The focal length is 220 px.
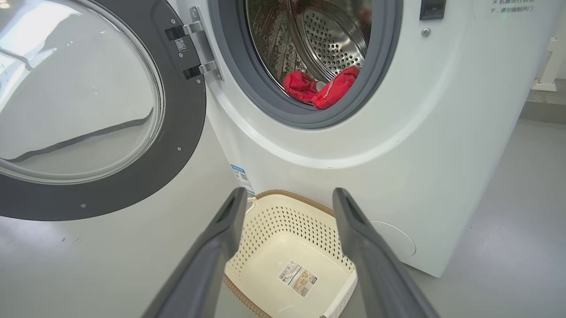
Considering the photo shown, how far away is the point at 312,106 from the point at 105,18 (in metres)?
0.376

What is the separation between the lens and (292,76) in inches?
18.18

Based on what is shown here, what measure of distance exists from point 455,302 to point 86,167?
2.407ft

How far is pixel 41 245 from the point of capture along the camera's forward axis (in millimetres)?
738

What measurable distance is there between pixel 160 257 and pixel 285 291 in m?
0.389

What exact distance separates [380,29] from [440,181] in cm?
20.8

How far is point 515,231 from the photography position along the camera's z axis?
44.4 cm

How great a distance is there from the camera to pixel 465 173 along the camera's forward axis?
25.7cm

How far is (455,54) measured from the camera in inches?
8.12

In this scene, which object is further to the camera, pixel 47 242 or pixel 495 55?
pixel 47 242

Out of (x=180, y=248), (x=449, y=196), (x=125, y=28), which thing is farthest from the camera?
(x=180, y=248)

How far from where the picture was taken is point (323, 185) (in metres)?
0.451

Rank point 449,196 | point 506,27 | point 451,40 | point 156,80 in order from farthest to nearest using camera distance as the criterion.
point 156,80
point 449,196
point 451,40
point 506,27

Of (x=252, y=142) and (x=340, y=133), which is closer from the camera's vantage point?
(x=340, y=133)

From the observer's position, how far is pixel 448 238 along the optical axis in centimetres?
33.0

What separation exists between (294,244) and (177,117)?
1.348 ft

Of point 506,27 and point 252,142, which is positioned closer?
point 506,27

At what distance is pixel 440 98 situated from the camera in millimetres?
231

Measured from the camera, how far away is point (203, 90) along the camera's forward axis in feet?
1.565

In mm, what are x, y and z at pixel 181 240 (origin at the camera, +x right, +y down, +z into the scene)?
(-299, 254, 652)

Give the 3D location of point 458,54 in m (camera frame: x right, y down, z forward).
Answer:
(0.171, -0.098, 0.204)

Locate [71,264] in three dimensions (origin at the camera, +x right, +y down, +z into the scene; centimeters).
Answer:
(-66.0, 34.2, 65.2)

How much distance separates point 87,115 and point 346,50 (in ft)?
2.093
